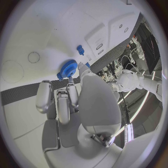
* **the gear at (x=67, y=68) physical width:** 1.7 inches
* **the gear at (x=67, y=68) longest dimension:** 2.4 inches
* **camera proximity the gear at (x=67, y=68) vs the small blue peg at (x=81, y=50):** The small blue peg
